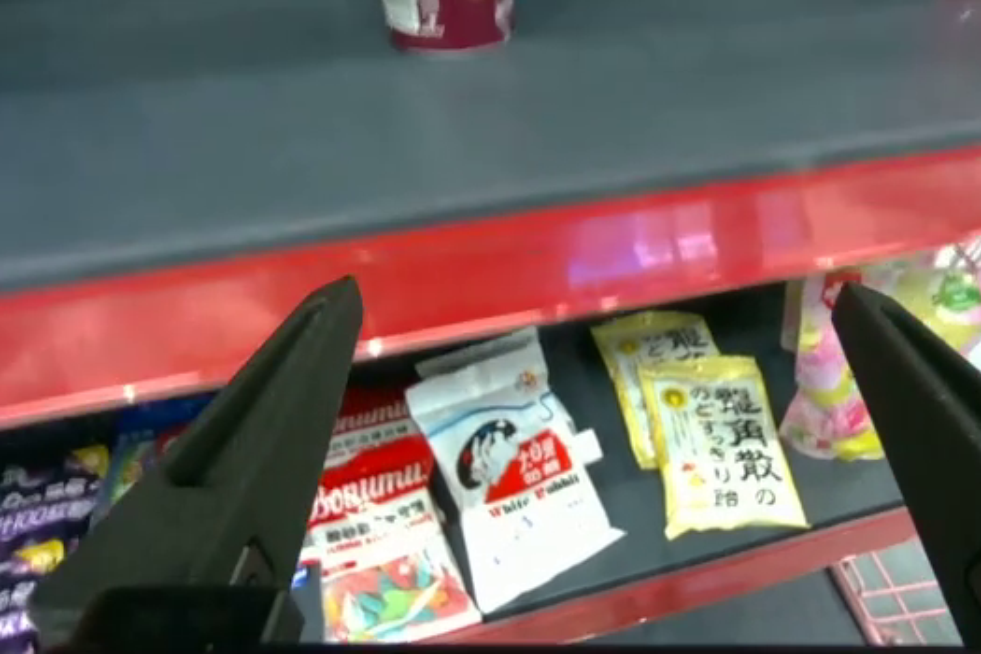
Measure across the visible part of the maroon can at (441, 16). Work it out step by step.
Actual span ≈ 6.4 cm
Edge pixels: (385, 16), (512, 16)
Span in pixels = 512 - 385 = 127 px
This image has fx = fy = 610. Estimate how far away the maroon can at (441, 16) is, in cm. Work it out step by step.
Depth = focal length · actual span / span in pixels = 610 · 6.4 / 127 = 30.7 cm
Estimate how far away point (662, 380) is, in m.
0.643
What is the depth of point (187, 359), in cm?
20.1
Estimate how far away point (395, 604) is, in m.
0.508
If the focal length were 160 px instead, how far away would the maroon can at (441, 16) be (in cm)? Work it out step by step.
Depth = focal length · actual span / span in pixels = 160 · 6.4 / 127 = 8.1 cm
